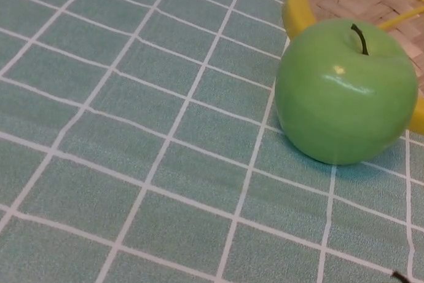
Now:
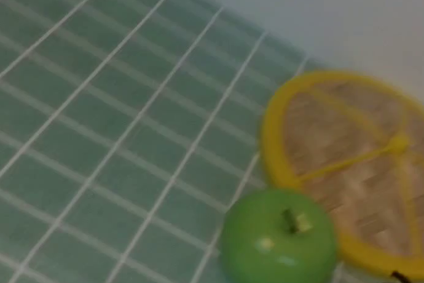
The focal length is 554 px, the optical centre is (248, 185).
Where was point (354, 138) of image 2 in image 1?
[390, 7]
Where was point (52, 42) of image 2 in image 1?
out of view
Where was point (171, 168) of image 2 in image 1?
[199, 56]
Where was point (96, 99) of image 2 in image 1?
out of view
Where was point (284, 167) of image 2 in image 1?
hidden
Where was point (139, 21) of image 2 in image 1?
out of view
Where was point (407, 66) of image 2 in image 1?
out of view
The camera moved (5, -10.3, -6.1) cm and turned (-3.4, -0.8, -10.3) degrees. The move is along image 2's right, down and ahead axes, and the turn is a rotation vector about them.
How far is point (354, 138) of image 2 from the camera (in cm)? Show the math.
Match in image 1: (390, 7)
Lens distortion: small
Corrected for the turn = (390, 7) rotated by (3.4, 0.8, 10.3) degrees = (434, -1)
Disparity in y = -1 - 138 = -139 px
Pixels from centre = -1 - 185 = -186 px
Depth = (focal length * move down - pixels from centre * move ahead) / disparity = (554 * (-10.3) - (-186) * (-6.1)) / (-139) = (-5706.2 - 1134.6) / (-139) = -6840.8 / (-139) = 49.2 cm
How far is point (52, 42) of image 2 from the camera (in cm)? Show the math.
Match in image 1: out of view, so can't triangulate
Estimated depth ~ 46.3 cm
